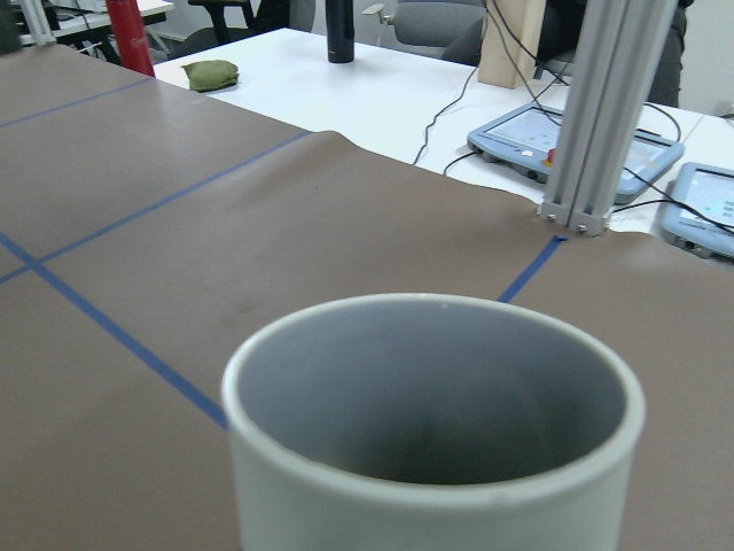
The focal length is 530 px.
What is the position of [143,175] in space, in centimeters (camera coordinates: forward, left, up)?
(67.7, 28.6, 12.6)

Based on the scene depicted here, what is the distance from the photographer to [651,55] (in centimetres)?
43.2

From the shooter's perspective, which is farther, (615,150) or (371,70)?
(371,70)

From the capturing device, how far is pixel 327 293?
0.49 meters

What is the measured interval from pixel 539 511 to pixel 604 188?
18.52 inches

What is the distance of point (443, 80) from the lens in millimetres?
1228

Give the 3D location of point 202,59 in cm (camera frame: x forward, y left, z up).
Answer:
(136.8, 42.8, 55.4)

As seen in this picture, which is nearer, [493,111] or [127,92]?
[127,92]

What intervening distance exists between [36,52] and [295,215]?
91.3 centimetres

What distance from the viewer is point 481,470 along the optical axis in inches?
6.57

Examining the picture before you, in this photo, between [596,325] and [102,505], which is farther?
[596,325]

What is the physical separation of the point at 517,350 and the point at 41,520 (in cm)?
32.2

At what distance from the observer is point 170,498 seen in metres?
0.33

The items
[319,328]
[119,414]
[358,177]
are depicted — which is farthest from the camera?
[358,177]

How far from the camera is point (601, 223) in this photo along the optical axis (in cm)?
52.9

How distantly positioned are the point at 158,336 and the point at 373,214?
26.2cm

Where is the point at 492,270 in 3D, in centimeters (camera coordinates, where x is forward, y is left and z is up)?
(50.8, -11.9, 0.3)

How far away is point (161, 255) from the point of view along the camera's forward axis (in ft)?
1.77

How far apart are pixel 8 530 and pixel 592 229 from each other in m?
0.54

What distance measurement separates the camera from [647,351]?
423 mm

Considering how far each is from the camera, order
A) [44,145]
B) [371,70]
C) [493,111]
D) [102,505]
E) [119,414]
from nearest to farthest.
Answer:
[102,505] → [119,414] → [44,145] → [493,111] → [371,70]

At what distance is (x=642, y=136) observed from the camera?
2.938 ft

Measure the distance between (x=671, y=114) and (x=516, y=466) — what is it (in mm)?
1115
